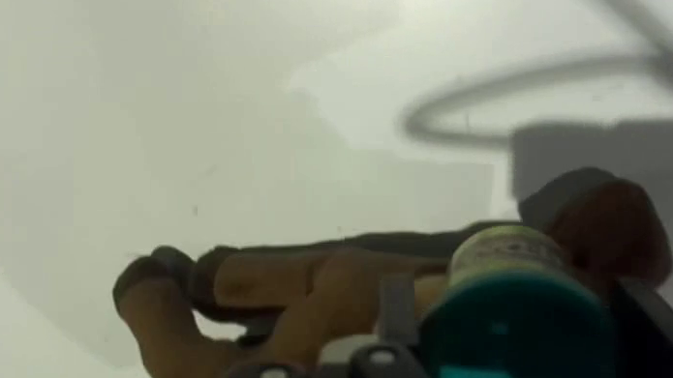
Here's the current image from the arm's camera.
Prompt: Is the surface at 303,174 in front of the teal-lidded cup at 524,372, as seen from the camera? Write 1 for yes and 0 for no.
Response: 0

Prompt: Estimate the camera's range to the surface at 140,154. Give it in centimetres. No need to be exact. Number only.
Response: 32

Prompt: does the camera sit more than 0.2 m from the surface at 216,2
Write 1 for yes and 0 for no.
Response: 1

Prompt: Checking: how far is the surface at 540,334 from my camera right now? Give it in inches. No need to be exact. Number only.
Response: 6

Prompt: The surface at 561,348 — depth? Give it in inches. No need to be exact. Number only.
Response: 6

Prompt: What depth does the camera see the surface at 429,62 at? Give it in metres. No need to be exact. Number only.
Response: 0.27

